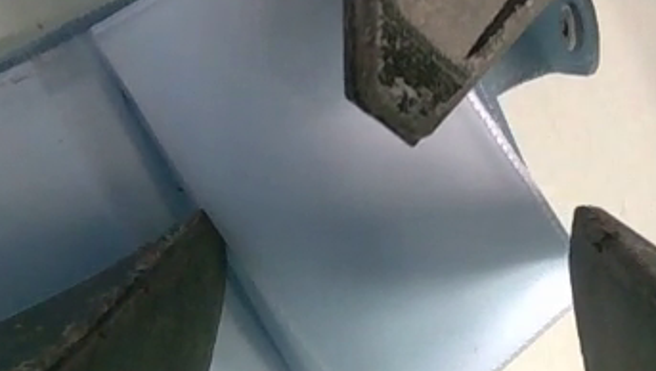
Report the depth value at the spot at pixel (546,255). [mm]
155 millimeters
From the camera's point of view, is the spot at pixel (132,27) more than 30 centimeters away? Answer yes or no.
No
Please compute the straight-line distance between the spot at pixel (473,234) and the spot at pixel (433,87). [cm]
5.3 centimeters
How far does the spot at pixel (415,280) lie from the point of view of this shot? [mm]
152 millimeters
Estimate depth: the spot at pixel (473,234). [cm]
15.2 centimeters
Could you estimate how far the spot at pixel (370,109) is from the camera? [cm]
10.6 centimeters
